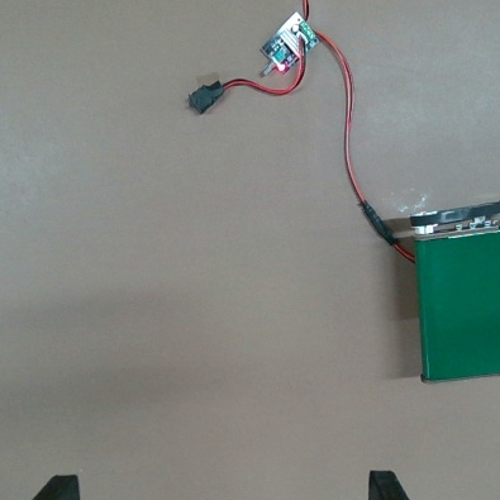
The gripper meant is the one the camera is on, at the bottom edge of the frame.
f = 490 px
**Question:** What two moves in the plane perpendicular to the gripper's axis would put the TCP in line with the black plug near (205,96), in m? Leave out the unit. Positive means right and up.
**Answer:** -0.045, 0.242

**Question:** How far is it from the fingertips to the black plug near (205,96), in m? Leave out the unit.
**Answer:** 0.442

